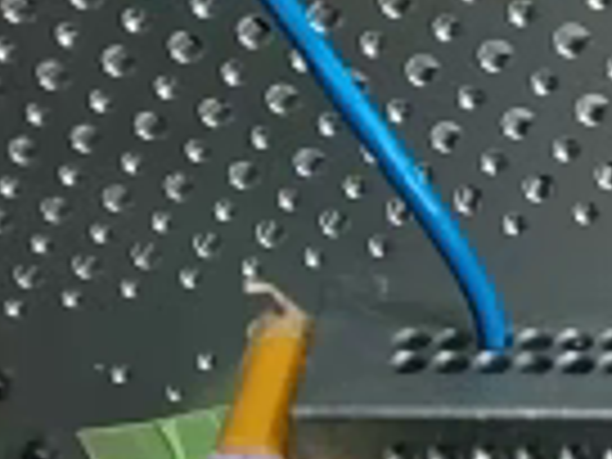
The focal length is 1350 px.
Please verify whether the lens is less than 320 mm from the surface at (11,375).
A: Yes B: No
B: No
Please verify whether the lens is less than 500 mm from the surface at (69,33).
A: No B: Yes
B: Yes
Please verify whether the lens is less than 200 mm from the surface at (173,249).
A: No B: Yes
A: No
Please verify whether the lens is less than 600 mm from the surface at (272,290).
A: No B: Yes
B: Yes
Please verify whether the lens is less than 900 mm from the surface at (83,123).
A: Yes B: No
A: Yes
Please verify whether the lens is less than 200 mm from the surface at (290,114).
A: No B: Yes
A: No
